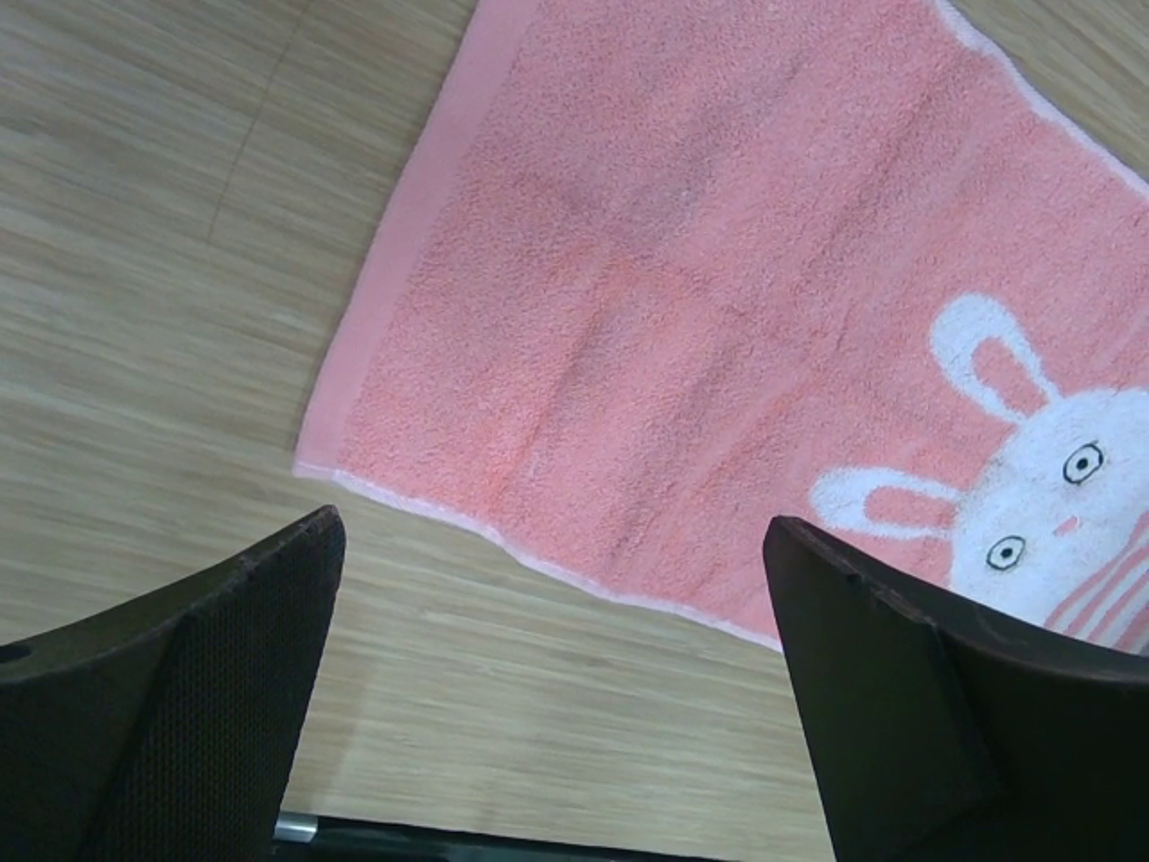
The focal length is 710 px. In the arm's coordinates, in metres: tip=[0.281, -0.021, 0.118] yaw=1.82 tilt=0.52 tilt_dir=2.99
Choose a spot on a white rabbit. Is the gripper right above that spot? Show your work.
White rabbit: at (1051, 521)
Spot straight below the gripper: (496, 369)
Gap right in the picture: about 0.265 m
Gap up in the picture: about -0.095 m
Picture right, in the arm's axes = (cos(yaw), sin(yaw)) = (cos(1.82), sin(1.82)) = (-0.247, 0.969)
Picture up, in the arm's axes = (-sin(yaw), cos(yaw)) = (-0.969, -0.247)
Move = gap right * picture right + gap up * picture up = 0.265 * (-0.247, 0.969) + (-0.095) * (-0.969, -0.247) = (0.027, 0.280) m
Target = tip + move = (0.281, -0.021) + (0.027, 0.280) = (0.308, 0.259) m
Distance to move = sqrt(0.027^2 + 0.280^2) = 0.281 m
Lined up (within 0.02 m)? 0.281 >= 0.02, so no
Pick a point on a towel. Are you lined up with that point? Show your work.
Towel: at (720, 264)
Spot straight below the gripper: (496, 369)
Gap right in the picture: about 0.080 m
Gap up in the picture: about 0.033 m
Picture right, in the arm's axes = (cos(yaw), sin(yaw)) = (cos(1.82), sin(1.82)) = (-0.247, 0.969)
Picture up, in the arm's axes = (-sin(yaw), cos(yaw)) = (-0.969, -0.247)
Move = gap right * picture right + gap up * picture up = 0.080 * (-0.247, 0.969) + 0.033 * (-0.969, -0.247) = (-0.052, 0.069) m
Target = tip + move = (0.281, -0.021) + (-0.052, 0.069) = (0.229, 0.048) m
Distance to move = sqrt((-0.052)^2 + 0.069^2) = 0.086 m
Lined up (within 0.02 m)? 0.086 >= 0.02, so no
